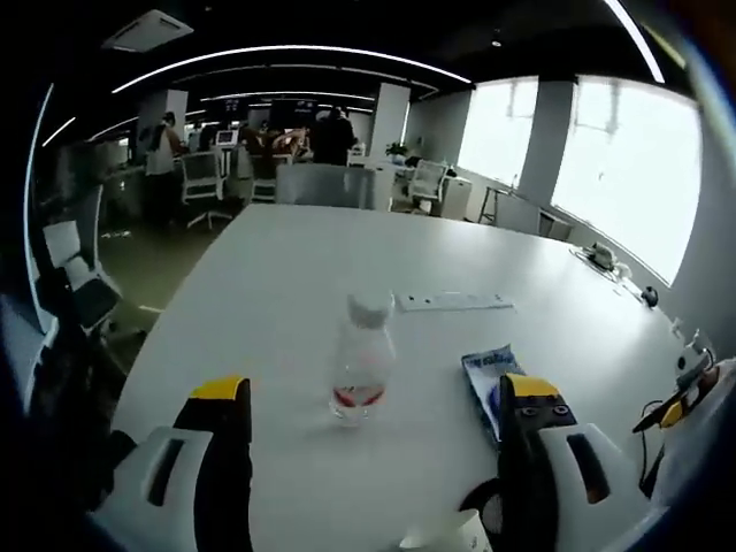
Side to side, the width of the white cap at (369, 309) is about 28 mm.
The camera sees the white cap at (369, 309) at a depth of 157 mm.
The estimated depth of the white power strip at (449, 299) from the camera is 492 mm.
